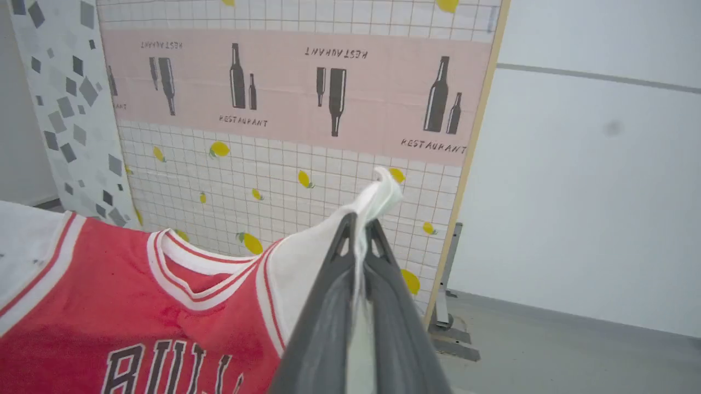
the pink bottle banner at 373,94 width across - 29 cm
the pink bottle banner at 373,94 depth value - 72 cm
